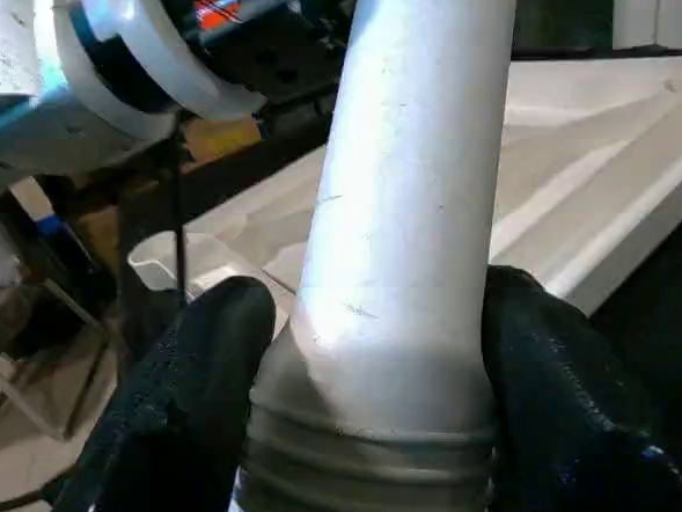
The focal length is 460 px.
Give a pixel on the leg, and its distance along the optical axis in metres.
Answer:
(410, 204), 0.087 metres

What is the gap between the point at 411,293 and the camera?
0.082 m

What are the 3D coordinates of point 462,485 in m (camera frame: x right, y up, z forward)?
(0.020, -0.038, 0.075)

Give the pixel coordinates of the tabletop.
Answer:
(613, 194)

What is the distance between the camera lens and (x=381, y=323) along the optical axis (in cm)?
8.0

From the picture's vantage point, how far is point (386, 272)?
0.083 meters

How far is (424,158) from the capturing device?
8.9 centimetres

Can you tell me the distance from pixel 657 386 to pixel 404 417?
0.717ft

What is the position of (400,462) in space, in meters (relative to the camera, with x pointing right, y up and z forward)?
(0.009, -0.033, 0.073)

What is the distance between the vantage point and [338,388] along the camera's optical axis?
0.249ft

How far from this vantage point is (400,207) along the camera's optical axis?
0.086m

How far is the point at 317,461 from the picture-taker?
0.240ft

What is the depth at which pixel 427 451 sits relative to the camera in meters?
0.074
